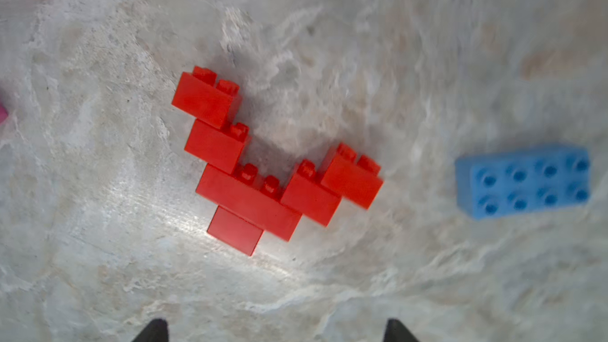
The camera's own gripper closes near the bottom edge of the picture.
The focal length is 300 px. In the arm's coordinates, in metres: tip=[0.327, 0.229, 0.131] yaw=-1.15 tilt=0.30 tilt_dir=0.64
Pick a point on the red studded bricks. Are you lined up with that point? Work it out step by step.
Red studded bricks: at (255, 182)
Going straight down, the gripper lands at: (294, 223)
Gap right in the picture ≈ -0.024 m
Gap up in the picture ≈ 0.022 m
Picture right, in the arm's axes = (cos(yaw), sin(yaw)) = (cos(-1.15), sin(-1.15)) = (0.408, -0.913)
Picture up, in the arm's axes = (-sin(yaw), cos(yaw)) = (0.913, 0.408)
Move = gap right · picture right + gap up · picture up = -0.024 · (0.408, -0.913) + 0.022 · (0.913, 0.408) = (0.010, 0.031) m
Goal = tip + move = (0.327, 0.229) + (0.010, 0.031) = (0.337, 0.260) m
Length of the move = √(0.010² + 0.031²) = 0.033 m
Lined up (within 0.02 m)? 0.033 ≥ 0.02, so no
